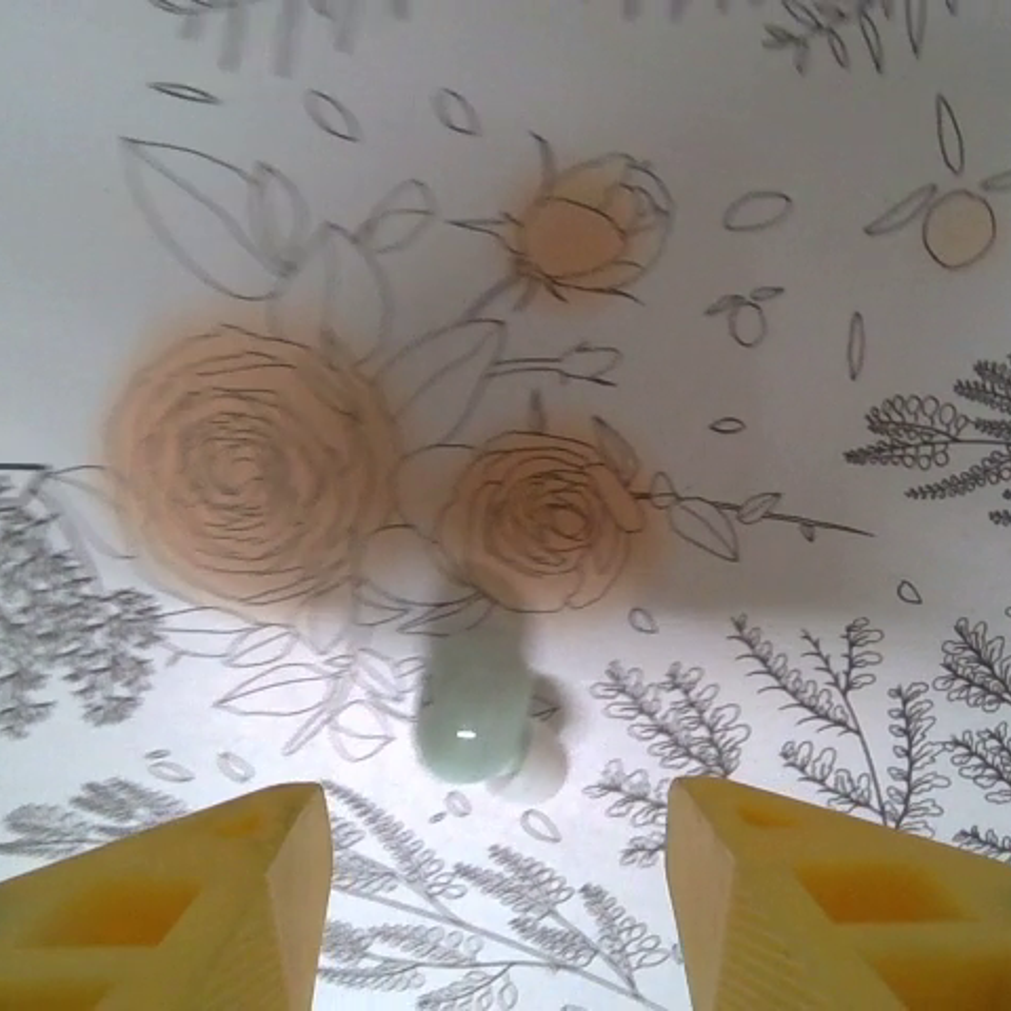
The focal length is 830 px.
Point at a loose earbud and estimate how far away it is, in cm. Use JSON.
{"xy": [472, 708], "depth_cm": 12.2}
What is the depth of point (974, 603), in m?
0.116
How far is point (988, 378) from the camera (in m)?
0.108
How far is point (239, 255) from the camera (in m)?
0.107
